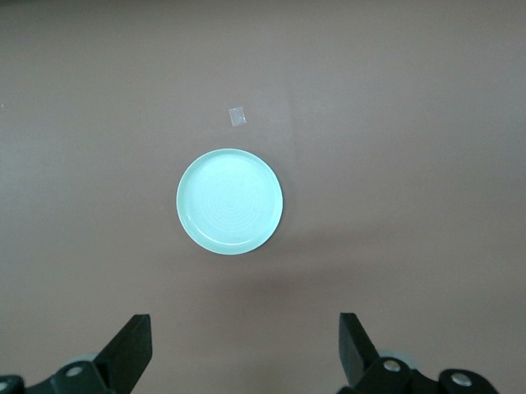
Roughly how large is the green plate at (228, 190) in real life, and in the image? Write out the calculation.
True size ≈ 18.5 cm
Edges: (229, 148), (229, 254)
Apparent size = 254 - 148 = 106 px
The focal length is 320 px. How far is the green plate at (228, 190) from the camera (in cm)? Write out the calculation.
Depth = focal length × true size / apparent size = 320 × 18.5 / 106 = 55.8 cm
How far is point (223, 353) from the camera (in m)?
0.598
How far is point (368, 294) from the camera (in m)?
0.570
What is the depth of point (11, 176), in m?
0.579
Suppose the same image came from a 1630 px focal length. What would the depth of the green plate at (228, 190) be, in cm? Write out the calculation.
Depth = focal length × true size / apparent size = 1630 × 18.5 / 106 = 284.5 cm
